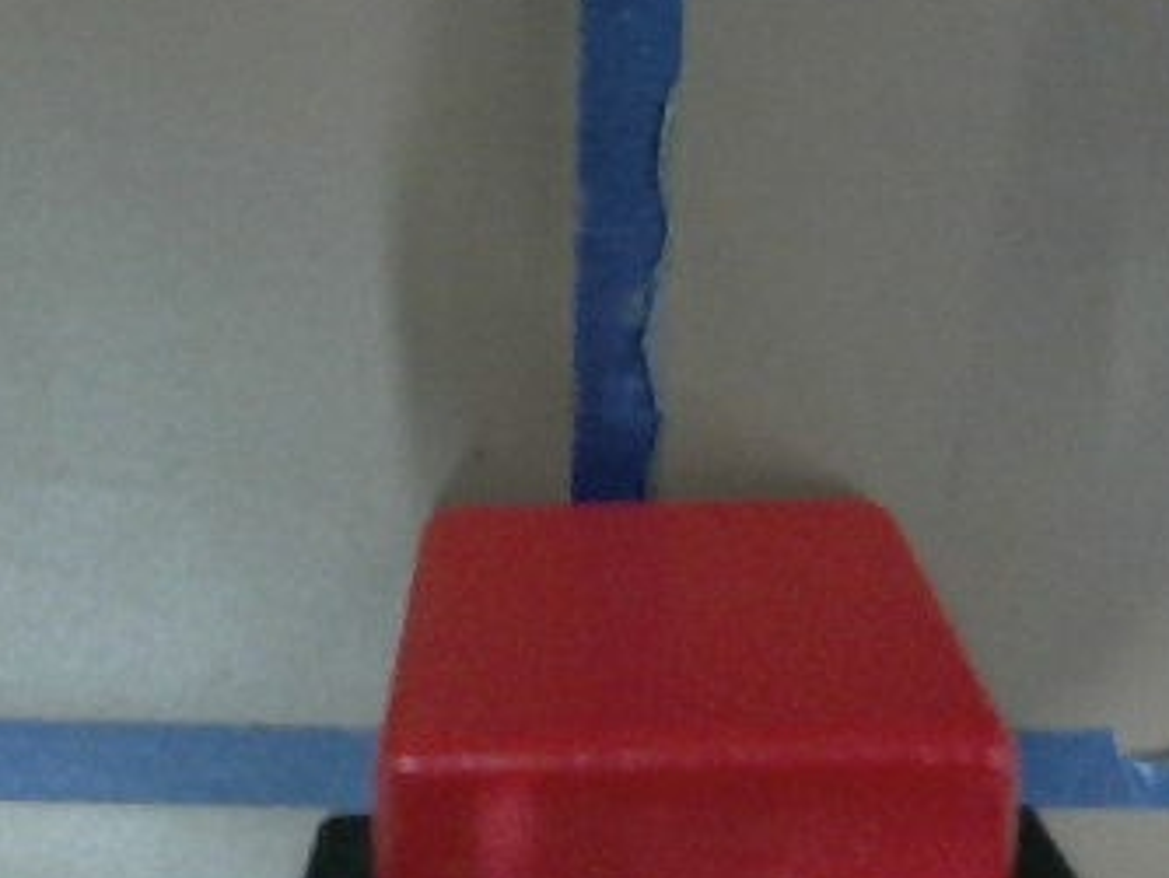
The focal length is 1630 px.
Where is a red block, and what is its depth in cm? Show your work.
Position in the image: (698, 802)
Edge pixels: (376, 827), (1013, 827)
Size in the image = 1013 - 376 = 637 px
True size ≈ 4.7 cm
Depth = focal length × true size / size in the image = 1630 × 4.7 / 637 = 12.0 cm
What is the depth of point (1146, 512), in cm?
16.8
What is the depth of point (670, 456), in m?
0.17
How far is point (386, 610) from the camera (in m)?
0.17
